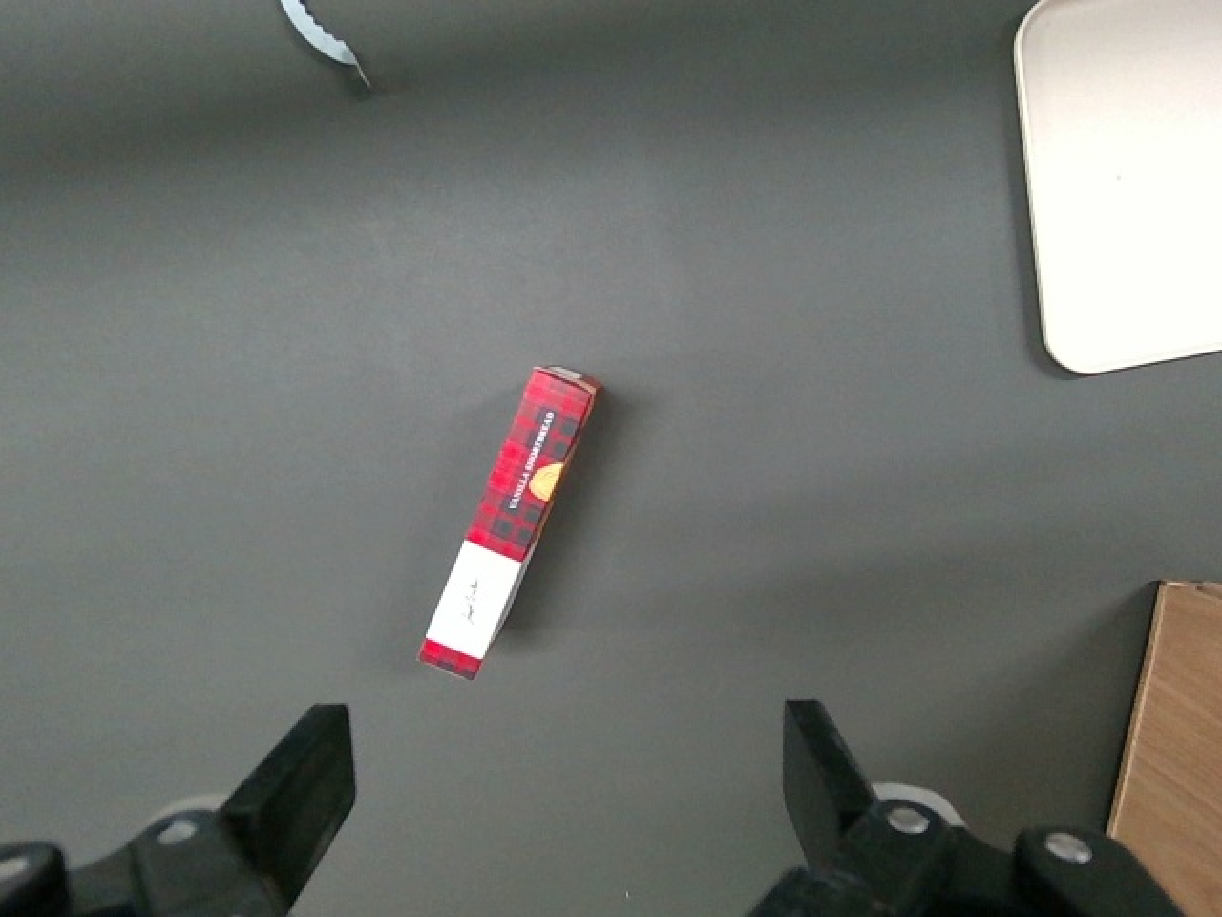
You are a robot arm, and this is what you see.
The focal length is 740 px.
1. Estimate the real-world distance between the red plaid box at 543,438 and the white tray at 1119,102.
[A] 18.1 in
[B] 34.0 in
A
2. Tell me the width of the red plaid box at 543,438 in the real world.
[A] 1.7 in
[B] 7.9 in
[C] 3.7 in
A
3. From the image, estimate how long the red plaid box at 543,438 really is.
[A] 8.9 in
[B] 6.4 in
A
